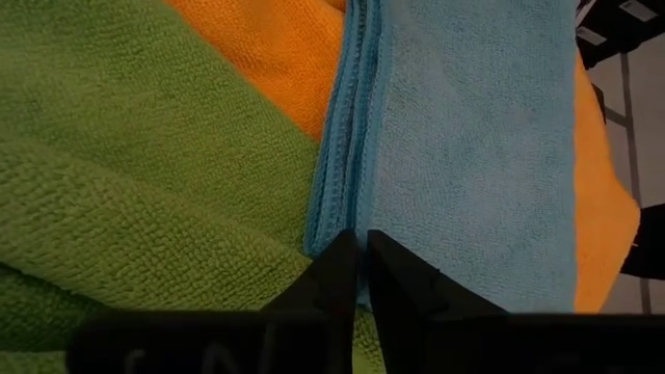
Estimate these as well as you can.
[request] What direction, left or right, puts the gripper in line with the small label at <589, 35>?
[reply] The small label at <589, 35> lies to the gripper's right.
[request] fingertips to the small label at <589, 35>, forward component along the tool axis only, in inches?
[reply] The along-axis distance from the fingertips to the small label at <589, 35> works out to 13.1 inches.
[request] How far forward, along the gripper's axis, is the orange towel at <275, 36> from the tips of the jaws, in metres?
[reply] To be level with the orange towel at <275, 36>, the gripper must still advance 0.065 metres.
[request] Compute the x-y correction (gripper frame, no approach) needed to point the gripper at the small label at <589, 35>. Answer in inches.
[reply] The sideways and vertical offset from the gripper's axis to the small label at <589, 35> is 11.3 inches to the right and 3.6 inches up.
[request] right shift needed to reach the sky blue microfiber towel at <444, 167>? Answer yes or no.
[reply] Yes
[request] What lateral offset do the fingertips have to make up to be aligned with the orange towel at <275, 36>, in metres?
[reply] To line the gripper up with the orange towel at <275, 36>, it needs to move 0.036 metres to the left.
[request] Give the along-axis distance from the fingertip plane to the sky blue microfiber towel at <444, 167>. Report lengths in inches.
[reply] Depth-wise, along the approach, the sky blue microfiber towel at <444, 167> lies in front of the fingers by 2.0 inches.
